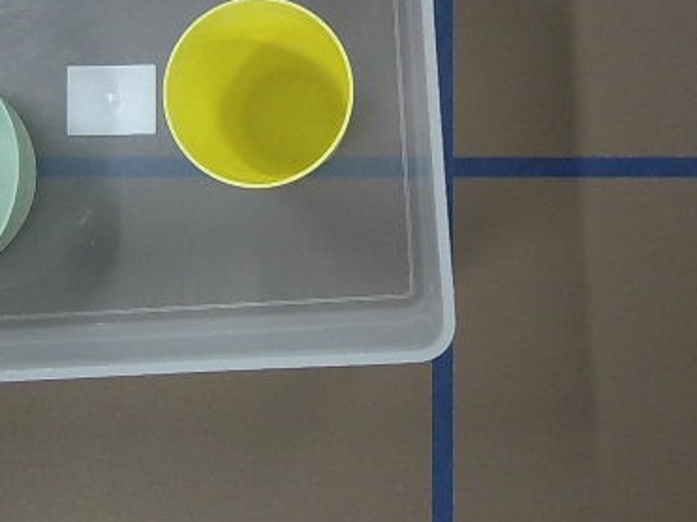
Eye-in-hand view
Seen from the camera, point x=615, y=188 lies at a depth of 41.5 cm.
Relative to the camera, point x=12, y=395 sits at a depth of 44.4 cm.
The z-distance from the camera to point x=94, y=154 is 43.7 cm.
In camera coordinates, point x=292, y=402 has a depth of 43.2 cm.
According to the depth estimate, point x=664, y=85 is 41.1 cm from the camera.
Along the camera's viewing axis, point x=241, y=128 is 42.2 cm out.
